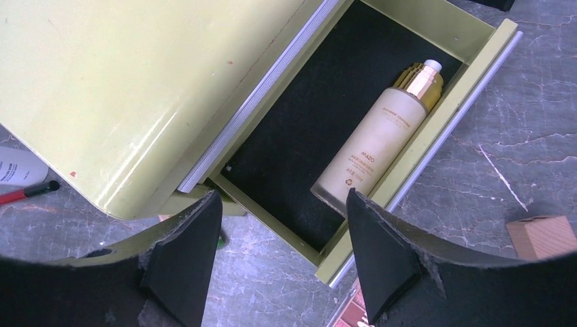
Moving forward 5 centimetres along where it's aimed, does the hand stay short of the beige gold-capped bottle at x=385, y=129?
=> Yes
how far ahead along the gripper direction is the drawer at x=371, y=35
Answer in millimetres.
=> 205 millimetres
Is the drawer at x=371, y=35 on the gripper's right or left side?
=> Right
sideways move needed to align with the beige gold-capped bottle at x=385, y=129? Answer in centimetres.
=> Right by 8.1 centimetres
